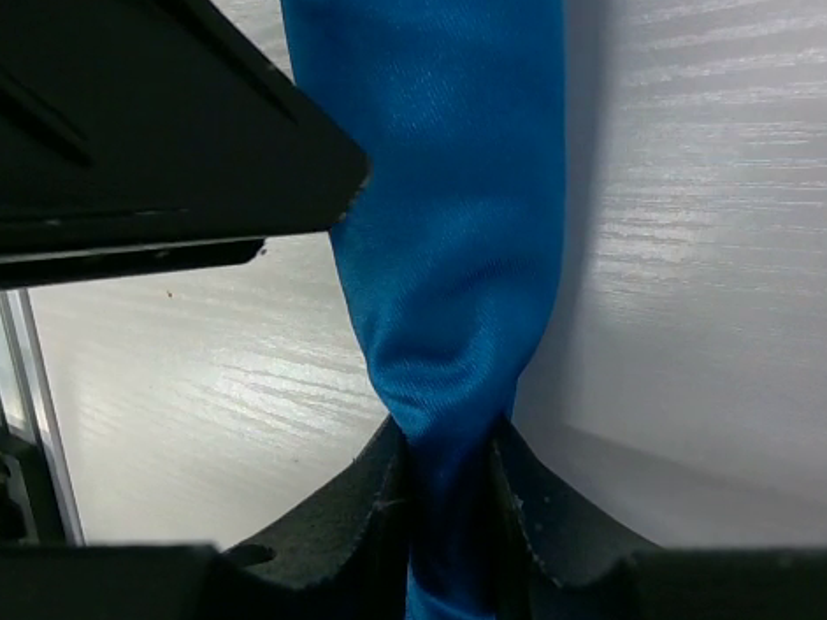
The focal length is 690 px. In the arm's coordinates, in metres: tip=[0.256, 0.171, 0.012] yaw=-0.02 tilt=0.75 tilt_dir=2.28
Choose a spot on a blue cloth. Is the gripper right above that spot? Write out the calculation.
Blue cloth: pixel (425, 23)
Where the gripper would land: (468, 416)
Offset right in the image ≈ 0.005 m (as if seen from straight overhead; perspective puts the point's pixel left of the landing spot)
Offset up in the image ≈ 0.080 m
Image right, in the arm's axes = (cos(yaw), sin(yaw)) = (cos(-0.02), sin(-0.02)) = (1.000, -0.020)
Image up, in the arm's axes = (-sin(yaw), cos(yaw)) = (0.020, 1.000)
Move = offset right × image right + offset up × image up = 0.005 × (1.000, -0.020) + 0.080 × (0.020, 1.000) = (0.007, 0.080) m
Target = tip + move = (0.256, 0.171) + (0.007, 0.080) = (0.263, 0.251) m
Distance to move = √(0.007² + 0.080²) = 0.080 m
Lined up (within 0.02 m)? 0.080 ≥ 0.02, so no
